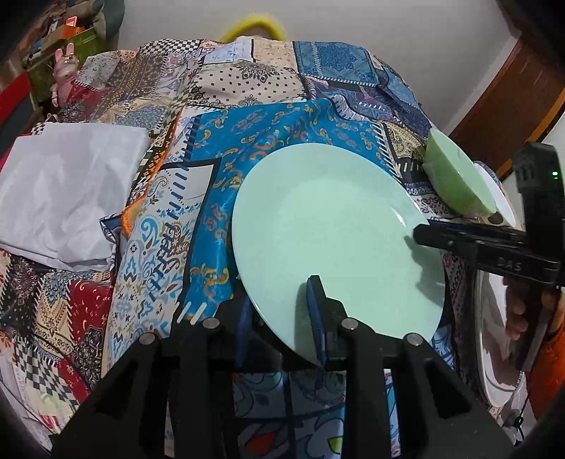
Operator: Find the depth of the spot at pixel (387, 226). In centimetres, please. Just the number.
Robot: 17.4
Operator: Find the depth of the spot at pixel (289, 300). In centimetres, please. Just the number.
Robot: 11.2
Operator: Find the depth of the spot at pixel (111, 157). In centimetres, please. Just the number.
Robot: 26.5
